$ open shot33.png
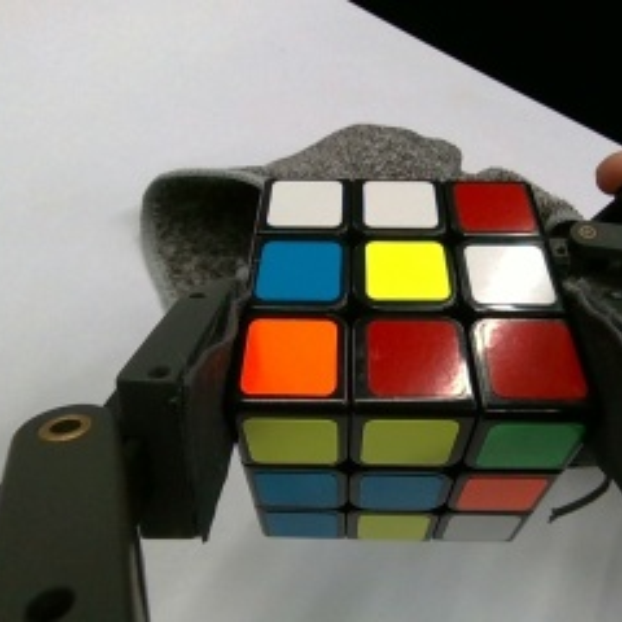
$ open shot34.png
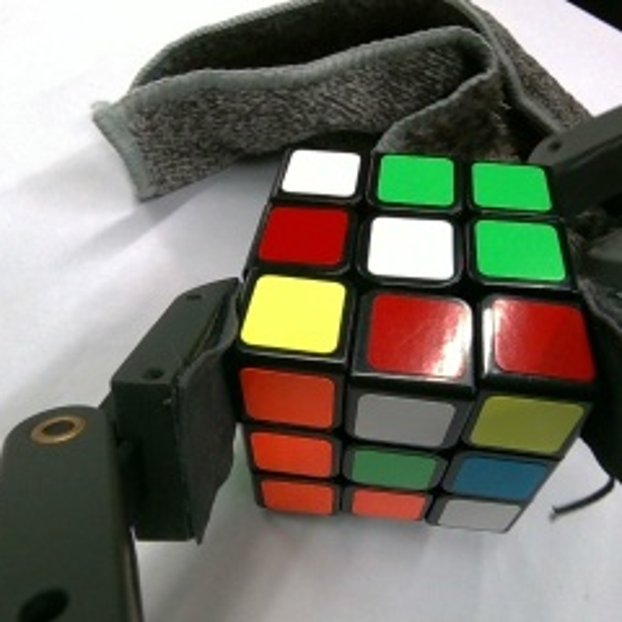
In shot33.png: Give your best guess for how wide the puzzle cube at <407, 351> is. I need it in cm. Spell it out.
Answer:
five centimetres
